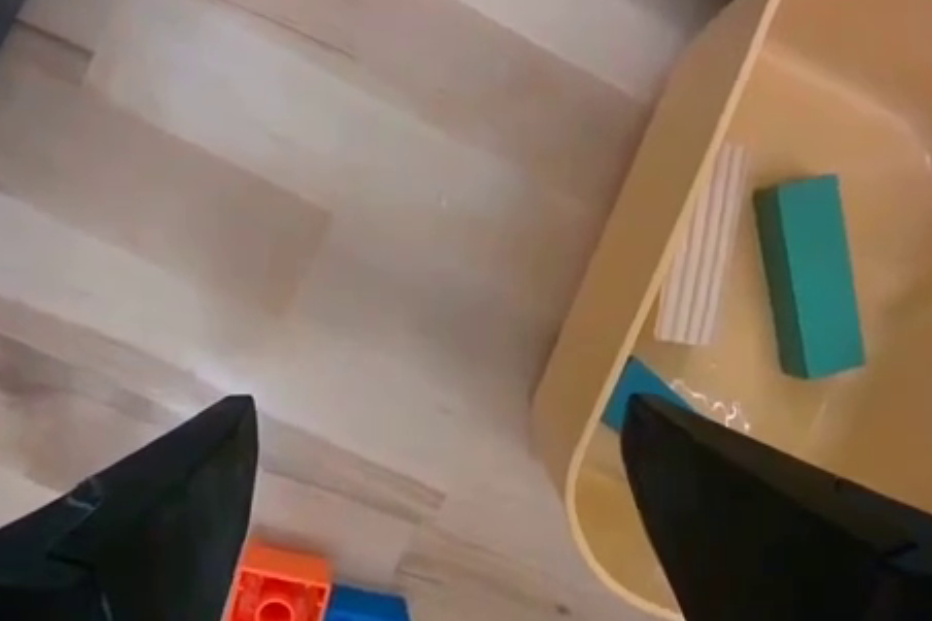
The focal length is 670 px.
from the camera's view, the red block at (283, 578) is, relative to the wooden block at (691, 289), on the left.
In image terms, the vertical direction the red block at (283, 578) must move to reach the wooden block at (691, 289) is up.
For the green block at (796, 207) to get to the red block at (283, 578), it must be dragged across the image to the left.
